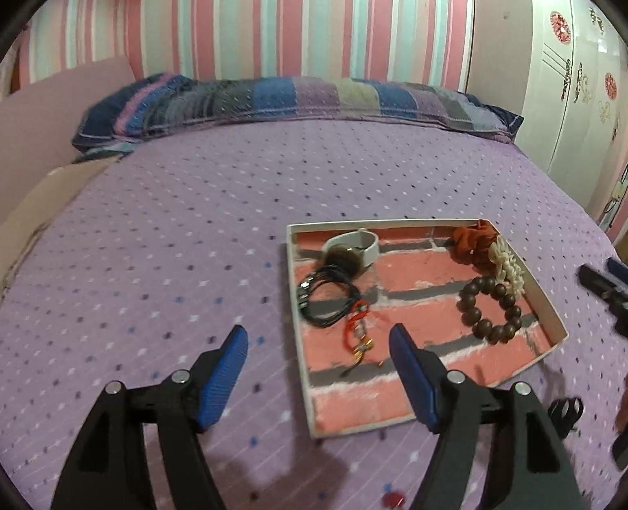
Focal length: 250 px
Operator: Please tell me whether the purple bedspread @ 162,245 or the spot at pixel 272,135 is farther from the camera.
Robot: spot at pixel 272,135
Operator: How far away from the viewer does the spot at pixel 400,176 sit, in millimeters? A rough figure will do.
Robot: 498
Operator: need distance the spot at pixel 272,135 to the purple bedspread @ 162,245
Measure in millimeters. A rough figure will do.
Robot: 506
